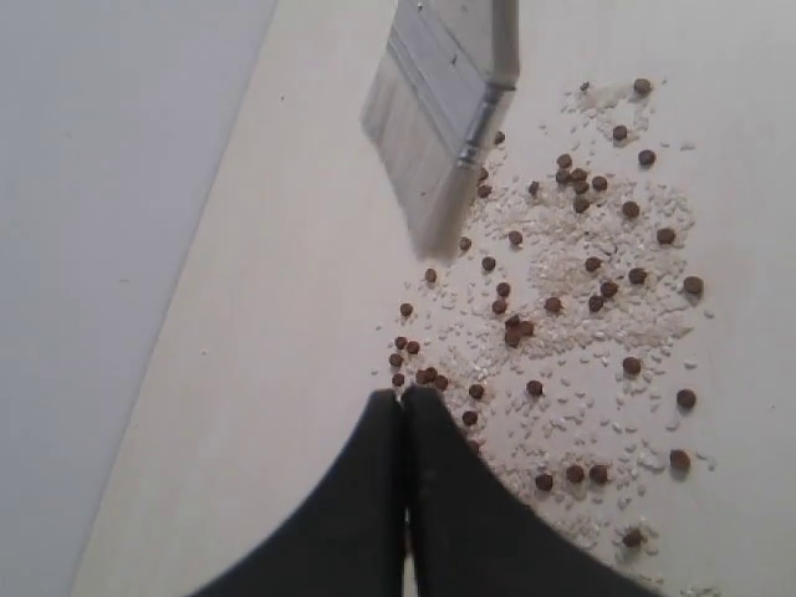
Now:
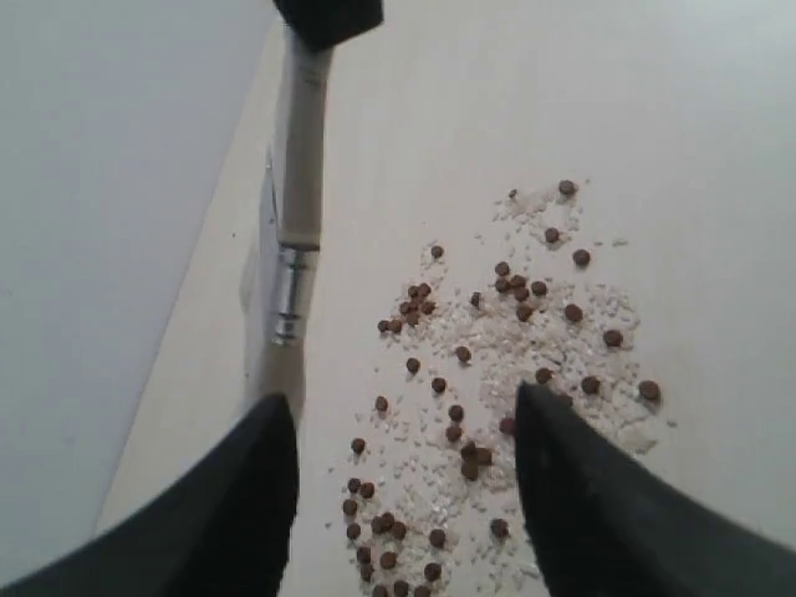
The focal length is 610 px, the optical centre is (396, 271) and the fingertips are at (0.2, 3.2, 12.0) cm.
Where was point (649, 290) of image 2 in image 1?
[709, 195]
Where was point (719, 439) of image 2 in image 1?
[751, 332]
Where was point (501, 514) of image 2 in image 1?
[538, 377]
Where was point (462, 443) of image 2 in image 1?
[506, 315]
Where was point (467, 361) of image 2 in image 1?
[518, 244]
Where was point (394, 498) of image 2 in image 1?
[438, 356]
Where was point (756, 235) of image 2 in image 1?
out of view
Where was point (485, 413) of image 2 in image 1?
[532, 292]
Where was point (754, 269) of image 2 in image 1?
out of view
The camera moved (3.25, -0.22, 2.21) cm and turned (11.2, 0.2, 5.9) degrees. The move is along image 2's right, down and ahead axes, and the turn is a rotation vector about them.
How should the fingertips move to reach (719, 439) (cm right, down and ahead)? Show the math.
Same point in image 1: (751, 332)
Lens distortion: small
Corrected for the turn = (751, 332) rotated by (-11.2, -0.2, -5.9) degrees = (771, 417)
Disparity in x = 771 − 719 = 52 px
Pixels from centre = 771 − 396 = 375 px
Depth = (focal length × move right − pixels from centre × move ahead) ÷ disparity = (610 × 3.25 − 375 × 2.21) ÷ 52 = (1982.5 − 828.75) ÷ 52 = 1153.75 ÷ 52 = 22.2 cm
Right of the camera = (x − centre x) × depth ÷ focal length = (719 − 396) × 22.2 ÷ 610 = 11.8 cm
Down from the camera = (y − centre y) × depth ÷ focal length = (439 − 271) × 22.2 ÷ 610 = 6.1 cm
Offset = (right, down, depth) − fingertips = (11.8, 6.1, 22.2) − (0.2, 3.2, 12.0) = (11.6, 2.9, 10.2) cm
Between the fingers? no
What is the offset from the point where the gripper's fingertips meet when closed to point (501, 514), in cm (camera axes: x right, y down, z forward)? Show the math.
Same point in image 1: (538, 377)
Lens distortion: small
Corrected for the turn = (538, 377) rotated by (-11.2, -0.2, -5.9) degrees = (560, 489)
Disparity in x = 560 − 501 = 59 px
Pixels from centre = 560 − 396 = 164 px
Depth = (focal length × move right − pixels from centre × move ahead) ÷ disparity = (610 × 3.25 − 164 × 2.21) ÷ 59 = (1982.5 − 362.44) ÷ 59 = 1620.06 ÷ 59 = 27.5 cm
Right of the camera = (x − centre x) × depth ÷ focal length = (501 − 396) × 27.5 ÷ 610 = 4.7 cm
Down from the camera = (y − centre y) × depth ÷ focal length = (514 − 271) × 27.5 ÷ 610 = 11.0 cm
Offset = (right, down, depth) − fingertips = (4.7, 11.0, 27.5) − (0.2, 3.2, 12.0) = (4.5, 7.8, 15.5) cm
Between the fingers? no
